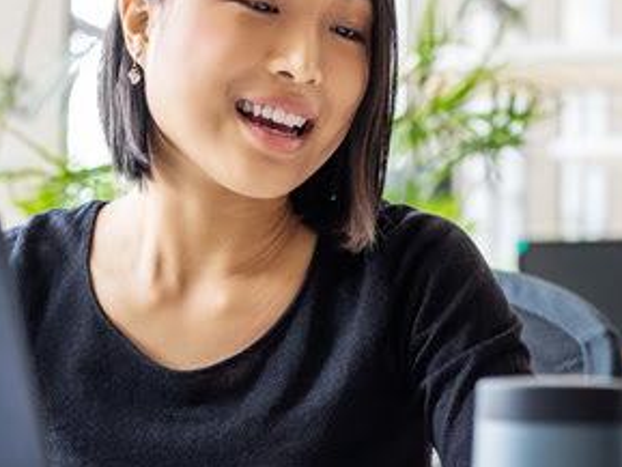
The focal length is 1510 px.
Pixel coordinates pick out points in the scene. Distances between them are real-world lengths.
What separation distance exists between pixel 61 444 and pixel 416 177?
203 cm

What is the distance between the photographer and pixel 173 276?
121 cm

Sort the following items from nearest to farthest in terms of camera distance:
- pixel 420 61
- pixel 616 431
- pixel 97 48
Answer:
pixel 616 431
pixel 97 48
pixel 420 61

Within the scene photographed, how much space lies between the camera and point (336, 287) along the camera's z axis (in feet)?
4.00

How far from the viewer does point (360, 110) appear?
1.20 meters

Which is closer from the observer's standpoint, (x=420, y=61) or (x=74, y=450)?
(x=74, y=450)

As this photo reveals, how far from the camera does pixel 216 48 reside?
1.11m

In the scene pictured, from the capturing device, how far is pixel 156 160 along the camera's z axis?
1.23m

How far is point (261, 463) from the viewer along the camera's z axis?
1.13 m

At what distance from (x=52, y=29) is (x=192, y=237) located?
4.28 m

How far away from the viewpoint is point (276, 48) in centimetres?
110

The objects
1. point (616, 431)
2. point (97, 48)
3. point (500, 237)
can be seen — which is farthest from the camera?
point (500, 237)

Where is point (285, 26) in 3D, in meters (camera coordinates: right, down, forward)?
(-0.02, -0.15, 1.10)

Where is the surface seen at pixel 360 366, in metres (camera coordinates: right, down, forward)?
(0.04, 0.10, 1.16)

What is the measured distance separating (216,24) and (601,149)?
5662 millimetres

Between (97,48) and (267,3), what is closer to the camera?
(267,3)

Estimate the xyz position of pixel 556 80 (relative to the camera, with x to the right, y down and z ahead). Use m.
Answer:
(0.78, -0.49, 4.82)

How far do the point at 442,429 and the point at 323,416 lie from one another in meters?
0.09

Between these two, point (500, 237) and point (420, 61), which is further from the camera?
point (500, 237)

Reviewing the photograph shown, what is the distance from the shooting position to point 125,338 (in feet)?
3.84

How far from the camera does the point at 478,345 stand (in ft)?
3.69

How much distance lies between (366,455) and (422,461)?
0.07m

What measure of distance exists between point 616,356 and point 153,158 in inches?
25.8
